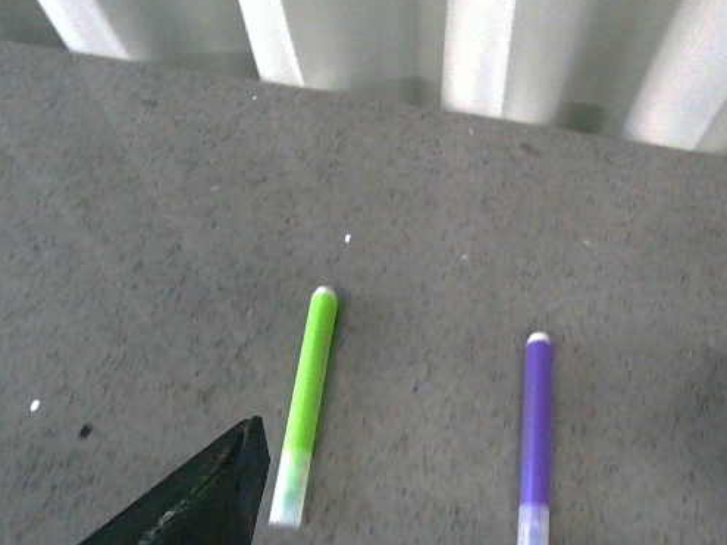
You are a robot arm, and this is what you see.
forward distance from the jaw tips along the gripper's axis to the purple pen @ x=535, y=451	15.3 cm
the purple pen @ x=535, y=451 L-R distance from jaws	3.8 cm right
